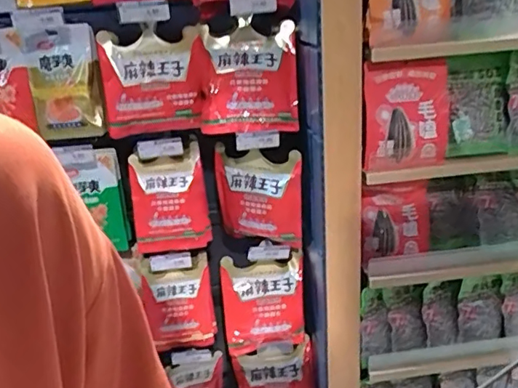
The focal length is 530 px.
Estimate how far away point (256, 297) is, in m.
1.472
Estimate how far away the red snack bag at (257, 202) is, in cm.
137.4
